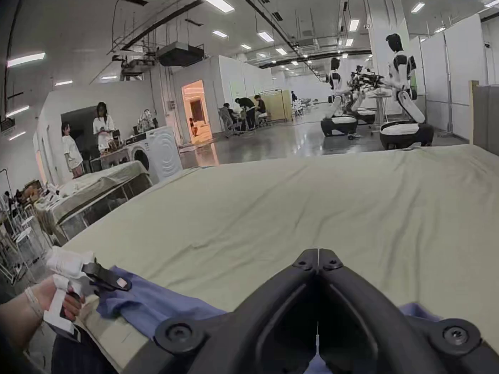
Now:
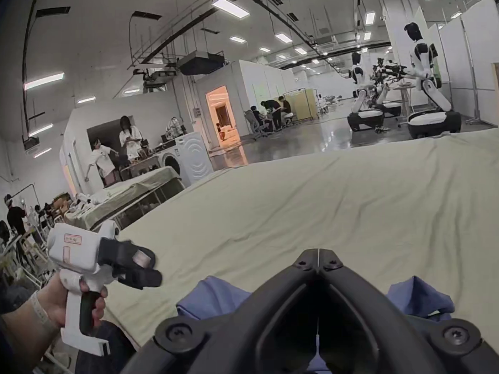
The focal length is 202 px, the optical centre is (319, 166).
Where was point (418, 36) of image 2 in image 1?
[399, 48]
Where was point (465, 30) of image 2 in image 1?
[446, 45]
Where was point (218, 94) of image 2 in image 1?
[194, 88]
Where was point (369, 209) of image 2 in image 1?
[331, 222]
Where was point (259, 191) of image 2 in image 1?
[224, 195]
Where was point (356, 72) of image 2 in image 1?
[334, 78]
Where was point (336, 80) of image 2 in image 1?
[314, 83]
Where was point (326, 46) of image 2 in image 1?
[307, 48]
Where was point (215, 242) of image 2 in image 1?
[176, 246]
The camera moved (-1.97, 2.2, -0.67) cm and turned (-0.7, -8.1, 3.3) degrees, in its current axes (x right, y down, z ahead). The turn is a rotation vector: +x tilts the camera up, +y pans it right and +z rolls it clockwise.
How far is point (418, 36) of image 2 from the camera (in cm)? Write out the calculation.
In image 1: (399, 48)
Lens distortion: too large to triangulate
Depth ≈ 199.8 cm
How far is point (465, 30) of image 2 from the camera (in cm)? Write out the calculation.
In image 1: (446, 45)
Lens distortion: too large to triangulate
Depth ≈ 210.2 cm
